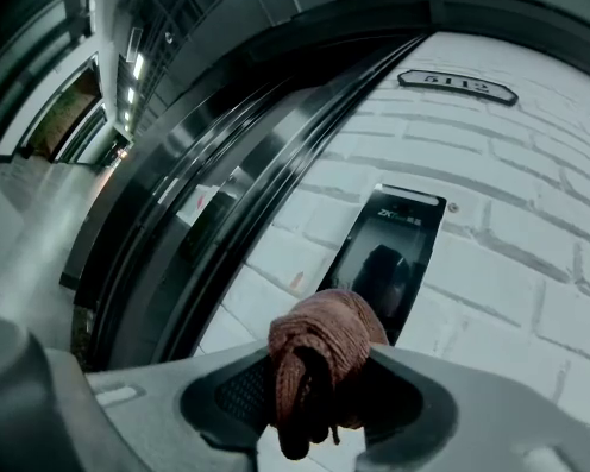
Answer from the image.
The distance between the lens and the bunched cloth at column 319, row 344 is 6.2 cm.
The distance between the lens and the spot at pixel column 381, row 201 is 15.5 cm.
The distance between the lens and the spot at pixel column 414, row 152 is 19.5 cm.
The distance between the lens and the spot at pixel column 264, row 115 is 104.6 cm.
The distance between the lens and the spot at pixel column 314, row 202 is 22.5 cm.
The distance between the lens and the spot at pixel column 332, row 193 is 22.0 cm.
